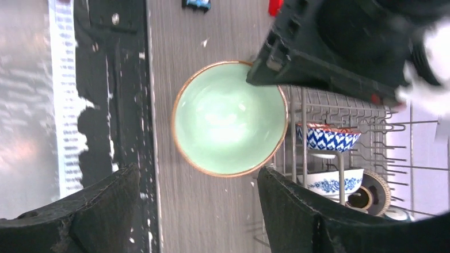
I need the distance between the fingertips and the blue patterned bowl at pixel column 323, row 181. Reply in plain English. The blue patterned bowl at pixel column 323, row 181 is located 360mm from the end effector's fingertips.
